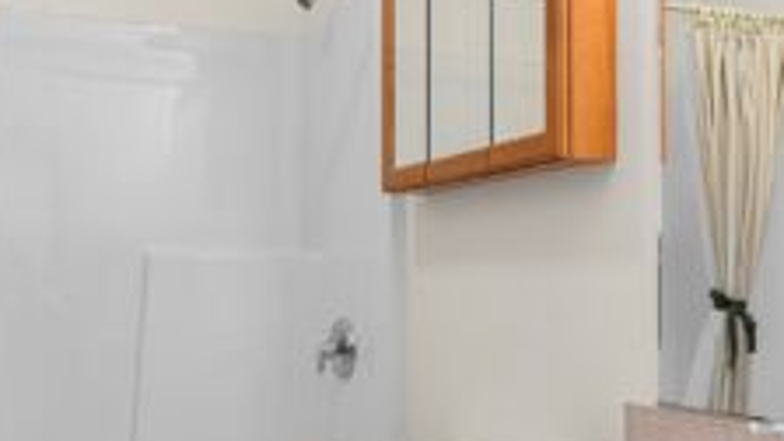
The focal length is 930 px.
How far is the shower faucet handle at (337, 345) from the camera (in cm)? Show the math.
Edge pixels: (341, 317), (341, 380)
Real size ~ 18.0 cm
Size in pixels = 380 - 317 = 63 px
Distance from the camera = focal length * real size / size in pixels = 930 * 18.0 / 63 = 265.7 cm
